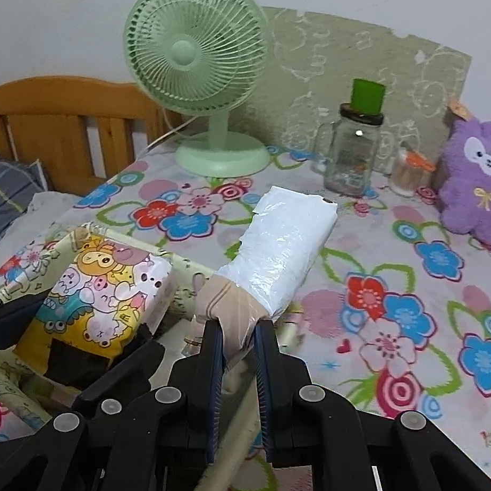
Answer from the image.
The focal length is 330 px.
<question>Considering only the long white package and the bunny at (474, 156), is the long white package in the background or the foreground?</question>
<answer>the foreground</answer>
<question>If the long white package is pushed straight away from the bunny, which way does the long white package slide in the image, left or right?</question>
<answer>left</answer>
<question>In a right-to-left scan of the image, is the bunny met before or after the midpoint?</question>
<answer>before</answer>
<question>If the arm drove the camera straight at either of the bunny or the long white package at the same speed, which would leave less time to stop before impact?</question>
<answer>the long white package</answer>
